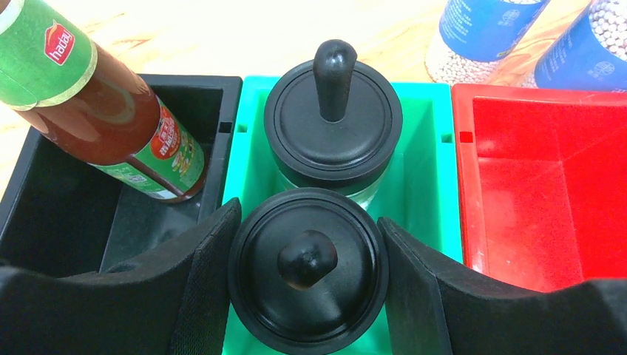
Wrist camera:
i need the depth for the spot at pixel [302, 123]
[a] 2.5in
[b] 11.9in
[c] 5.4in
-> [c] 5.4in
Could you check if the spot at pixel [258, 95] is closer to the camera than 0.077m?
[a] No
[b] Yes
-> [a] No
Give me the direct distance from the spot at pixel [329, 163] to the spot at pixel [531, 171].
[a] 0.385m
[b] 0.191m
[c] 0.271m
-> [b] 0.191m
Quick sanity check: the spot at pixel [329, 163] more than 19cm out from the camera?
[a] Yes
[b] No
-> [b] No
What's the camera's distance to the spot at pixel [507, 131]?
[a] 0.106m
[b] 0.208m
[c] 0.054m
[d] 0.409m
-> [b] 0.208m
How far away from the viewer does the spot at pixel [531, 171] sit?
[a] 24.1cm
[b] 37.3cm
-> [a] 24.1cm
